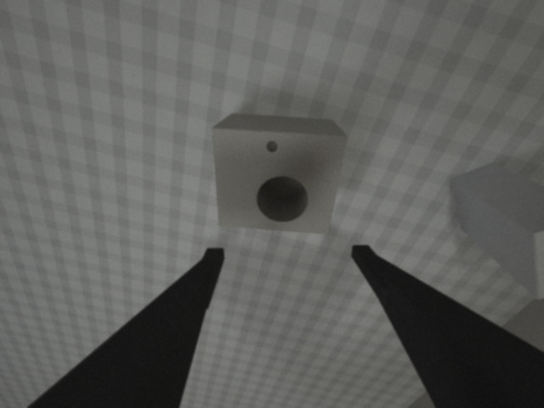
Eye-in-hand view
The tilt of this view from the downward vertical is 29 deg.
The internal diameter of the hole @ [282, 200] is 35 millimeters.
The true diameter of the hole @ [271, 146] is 7 millimeters.
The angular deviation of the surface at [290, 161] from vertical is 90 deg.
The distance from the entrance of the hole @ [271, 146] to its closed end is 5 millimeters.
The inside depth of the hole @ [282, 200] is 37 millimeters.
